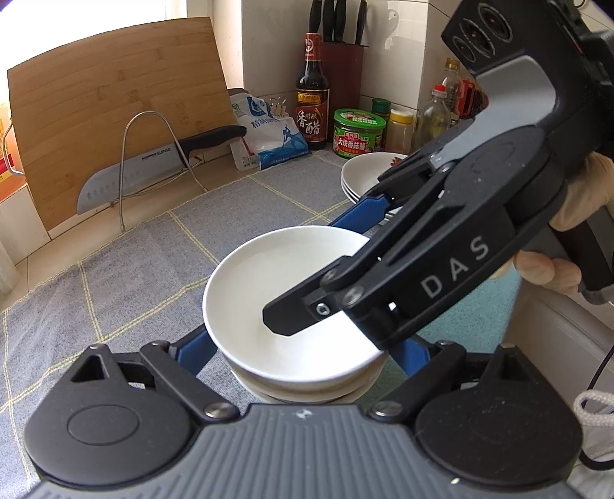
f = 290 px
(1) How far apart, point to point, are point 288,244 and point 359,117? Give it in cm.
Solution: Approximately 43.2 cm
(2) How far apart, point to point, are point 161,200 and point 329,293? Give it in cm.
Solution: Approximately 41.0 cm
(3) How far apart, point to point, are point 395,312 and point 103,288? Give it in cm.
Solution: Approximately 33.0 cm
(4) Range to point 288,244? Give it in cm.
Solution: Approximately 18.9 cm
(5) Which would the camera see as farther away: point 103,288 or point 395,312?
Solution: Point 103,288
